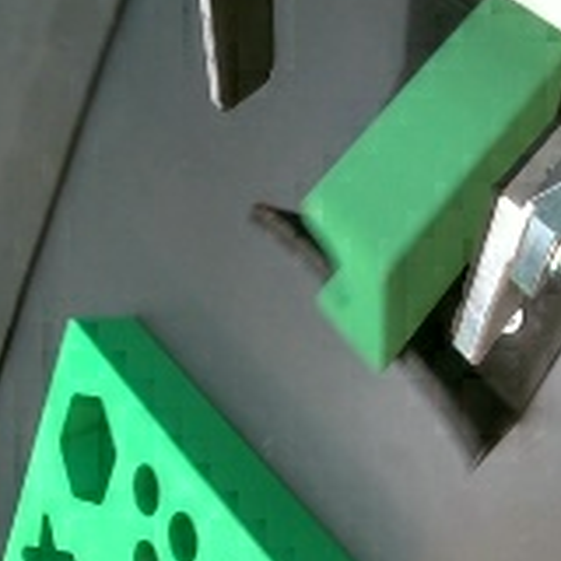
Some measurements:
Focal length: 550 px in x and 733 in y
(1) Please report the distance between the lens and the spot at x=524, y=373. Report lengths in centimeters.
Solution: 23.8 centimeters.
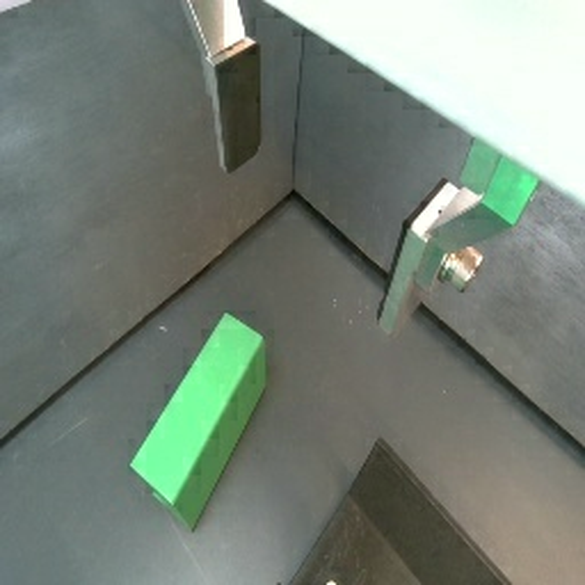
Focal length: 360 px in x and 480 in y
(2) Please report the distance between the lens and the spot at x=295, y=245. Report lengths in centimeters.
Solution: 38.2 centimeters.
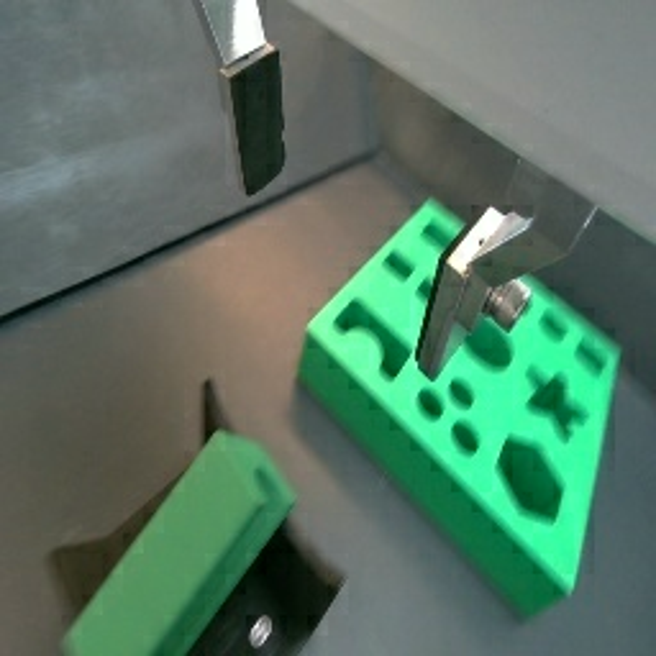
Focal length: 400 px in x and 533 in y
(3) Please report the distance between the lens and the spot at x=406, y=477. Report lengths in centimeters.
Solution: 31.7 centimeters.
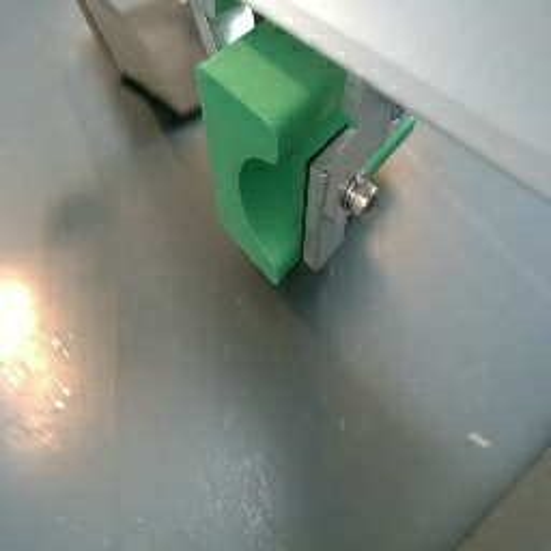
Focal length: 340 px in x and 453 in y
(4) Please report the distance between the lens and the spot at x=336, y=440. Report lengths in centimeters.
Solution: 12.6 centimeters.
